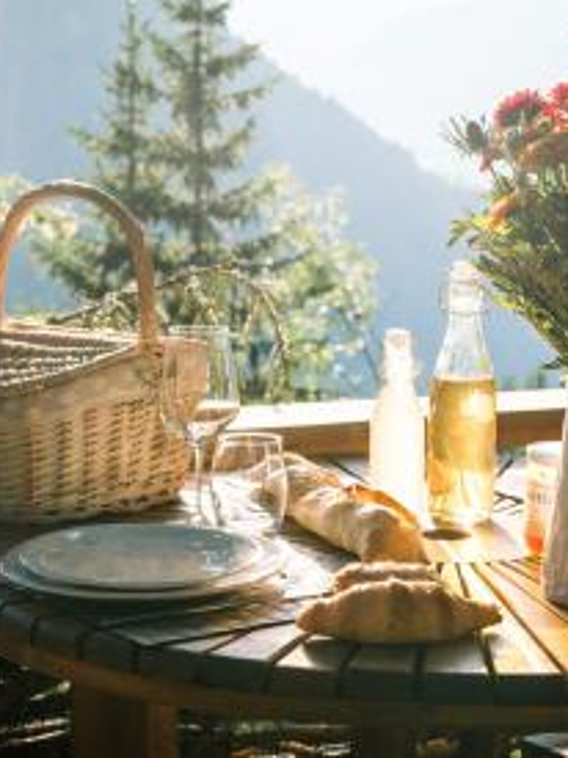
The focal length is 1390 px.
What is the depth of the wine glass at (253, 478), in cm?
163.3
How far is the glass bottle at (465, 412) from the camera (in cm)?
176.8
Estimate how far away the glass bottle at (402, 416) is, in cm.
187.6
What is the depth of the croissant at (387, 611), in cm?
123.1
